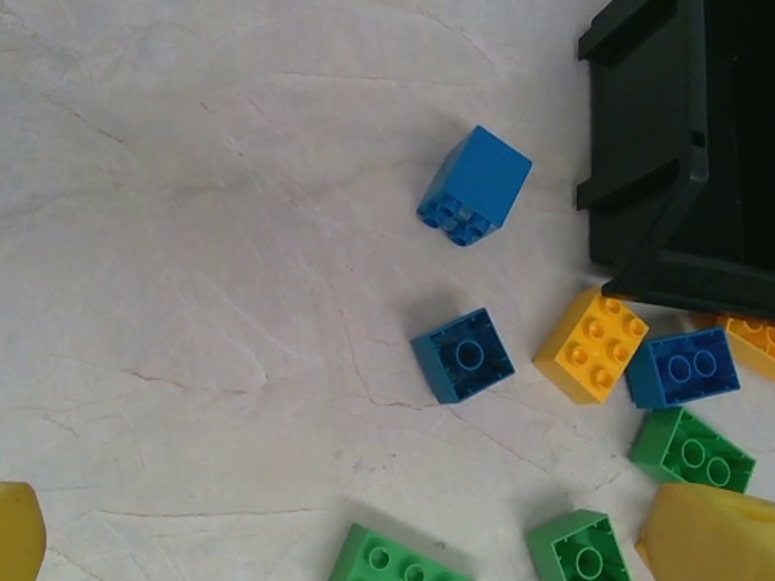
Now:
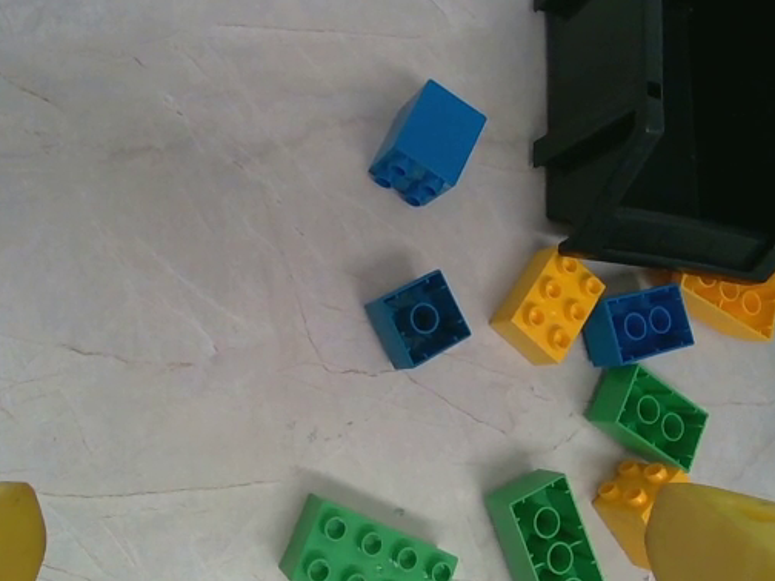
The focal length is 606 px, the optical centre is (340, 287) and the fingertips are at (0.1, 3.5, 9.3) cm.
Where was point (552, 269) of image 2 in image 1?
[596, 310]
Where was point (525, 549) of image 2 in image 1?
out of view
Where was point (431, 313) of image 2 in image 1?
[475, 350]
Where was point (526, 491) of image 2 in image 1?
[568, 530]
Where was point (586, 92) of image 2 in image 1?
[630, 139]
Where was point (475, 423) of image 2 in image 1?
[517, 460]
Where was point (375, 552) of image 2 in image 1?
out of view
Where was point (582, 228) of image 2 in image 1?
[625, 270]
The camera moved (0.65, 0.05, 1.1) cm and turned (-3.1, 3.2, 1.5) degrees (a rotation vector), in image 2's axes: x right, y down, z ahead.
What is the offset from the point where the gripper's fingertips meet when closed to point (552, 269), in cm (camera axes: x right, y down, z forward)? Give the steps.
Match in image 1: (596, 310)
Lens distortion: small
Corrected for the turn = (596, 310) rotated by (3.1, -3.2, -1.5) degrees = (557, 271)
Shift in x = 557 - 552 = 5 px, too small to triangulate
Depth ≈ 28.1 cm
Right of the camera = (x - centre x) × depth / focal length = (552 - 340) × 28.1 / 606 = 9.8 cm
Down from the camera = (y - centre y) × depth / focal length = (269 - 287) × 28.1 / 606 = -0.8 cm
From the fingertips = (right, down, depth) - fingertips = (9.8, -0.8, 28.1) - (0.1, 3.5, 9.3) = (9.7, -4.3, 18.8) cm
Between the fingers? no
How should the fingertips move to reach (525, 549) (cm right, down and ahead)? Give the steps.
Match in image 1: out of view, so can't triangulate
Depth ≈ 24.9 cm
Right of the camera ≈ 7.7 cm
Down from the camera ≈ 10.9 cm
From the fingertips = (right, down, depth) - fingertips = (7.7, 10.9, 24.9) - (0.1, 3.5, 9.3) = (7.6, 7.4, 15.6) cm
Between the fingers? no
